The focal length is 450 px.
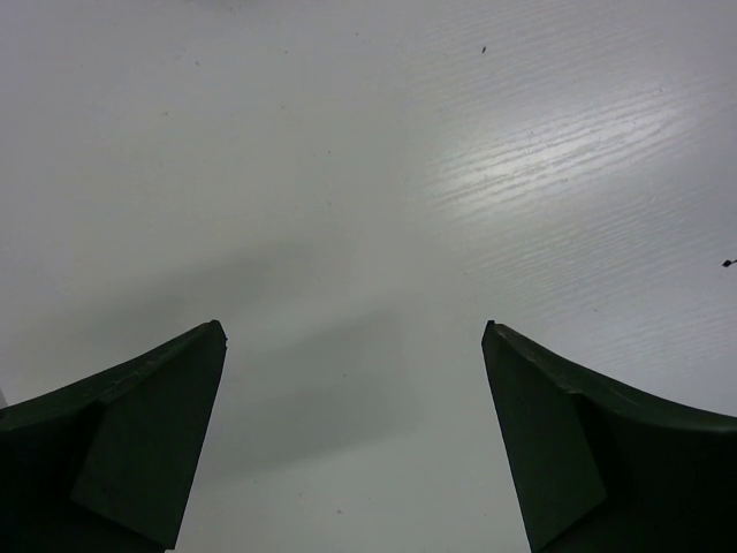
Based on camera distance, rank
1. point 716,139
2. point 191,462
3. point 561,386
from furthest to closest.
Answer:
1. point 716,139
2. point 191,462
3. point 561,386

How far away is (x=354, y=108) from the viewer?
249 mm

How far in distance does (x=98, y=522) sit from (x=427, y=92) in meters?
0.235

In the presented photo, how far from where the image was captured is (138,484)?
3.75 inches

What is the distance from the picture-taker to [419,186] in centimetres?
25.3

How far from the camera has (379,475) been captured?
0.896 ft

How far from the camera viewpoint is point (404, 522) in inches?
10.87

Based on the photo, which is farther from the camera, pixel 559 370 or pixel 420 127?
pixel 420 127

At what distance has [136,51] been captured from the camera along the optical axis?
249 millimetres

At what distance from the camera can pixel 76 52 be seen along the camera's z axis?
250 millimetres

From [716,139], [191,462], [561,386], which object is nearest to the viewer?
[561,386]

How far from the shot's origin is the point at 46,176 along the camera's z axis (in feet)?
0.846

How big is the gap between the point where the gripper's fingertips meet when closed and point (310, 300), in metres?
0.117

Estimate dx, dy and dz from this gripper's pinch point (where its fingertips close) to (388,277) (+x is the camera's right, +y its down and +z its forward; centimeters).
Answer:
(1.6, -1.8, 11.0)

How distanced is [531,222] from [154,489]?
0.722ft

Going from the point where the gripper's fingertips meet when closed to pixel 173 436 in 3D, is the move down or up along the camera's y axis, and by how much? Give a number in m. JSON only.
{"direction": "down", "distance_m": 0.021}

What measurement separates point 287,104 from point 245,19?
2.01 inches

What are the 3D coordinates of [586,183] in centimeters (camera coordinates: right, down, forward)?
(11.9, -5.2, 25.0)

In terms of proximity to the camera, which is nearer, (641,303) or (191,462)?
(191,462)

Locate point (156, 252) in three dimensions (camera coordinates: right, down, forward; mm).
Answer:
(-126, -14, 261)

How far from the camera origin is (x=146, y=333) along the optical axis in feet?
0.875

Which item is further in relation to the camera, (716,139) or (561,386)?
(716,139)

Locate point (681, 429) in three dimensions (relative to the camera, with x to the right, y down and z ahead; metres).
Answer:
(0.038, 0.019, 0.056)

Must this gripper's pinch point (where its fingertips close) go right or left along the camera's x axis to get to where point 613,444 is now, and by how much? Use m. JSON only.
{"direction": "right", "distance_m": 0.044}

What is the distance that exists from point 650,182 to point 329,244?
0.183 metres

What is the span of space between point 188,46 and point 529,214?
0.212 m

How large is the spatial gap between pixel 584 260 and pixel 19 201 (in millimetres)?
328
